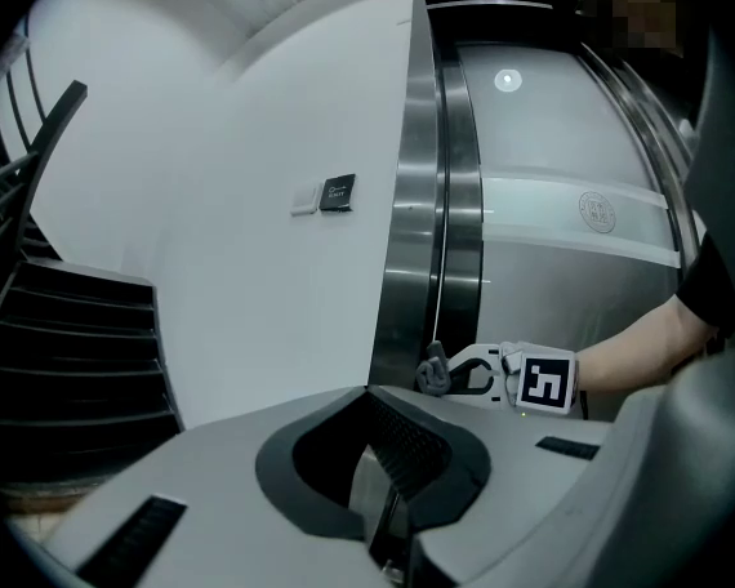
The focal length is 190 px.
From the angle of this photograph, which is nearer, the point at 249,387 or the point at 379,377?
the point at 379,377

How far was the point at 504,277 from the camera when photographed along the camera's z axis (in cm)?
40.7

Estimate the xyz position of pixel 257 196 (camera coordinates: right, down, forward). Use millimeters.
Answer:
(-383, -332, 573)

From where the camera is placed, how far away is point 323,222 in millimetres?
424

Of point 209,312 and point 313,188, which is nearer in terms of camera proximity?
point 313,188

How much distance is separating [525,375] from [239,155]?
1.226 m

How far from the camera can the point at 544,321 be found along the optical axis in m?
0.361

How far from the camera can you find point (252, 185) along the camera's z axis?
601 millimetres

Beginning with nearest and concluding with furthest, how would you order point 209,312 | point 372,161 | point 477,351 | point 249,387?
point 477,351 → point 372,161 → point 249,387 → point 209,312

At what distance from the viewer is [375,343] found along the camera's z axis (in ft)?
1.002

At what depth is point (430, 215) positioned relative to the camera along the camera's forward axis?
283 millimetres

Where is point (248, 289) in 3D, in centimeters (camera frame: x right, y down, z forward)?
(-35.1, -1.0, 52.2)

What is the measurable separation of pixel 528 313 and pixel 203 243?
4.062ft

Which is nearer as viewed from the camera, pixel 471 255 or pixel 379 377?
pixel 379 377

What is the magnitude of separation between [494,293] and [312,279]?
0.421 metres

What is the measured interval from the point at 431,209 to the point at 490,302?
27.8 centimetres

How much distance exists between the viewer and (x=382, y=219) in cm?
35.6

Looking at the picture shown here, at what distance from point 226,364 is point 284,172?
65.7 cm

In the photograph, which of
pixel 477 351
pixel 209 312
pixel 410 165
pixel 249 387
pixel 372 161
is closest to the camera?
pixel 477 351

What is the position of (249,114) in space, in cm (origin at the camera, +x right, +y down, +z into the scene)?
(-70.6, -105.1, 77.0)

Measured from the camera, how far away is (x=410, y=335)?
0.283 m

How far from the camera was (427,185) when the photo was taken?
0.948 ft

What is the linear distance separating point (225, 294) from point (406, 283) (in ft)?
2.059
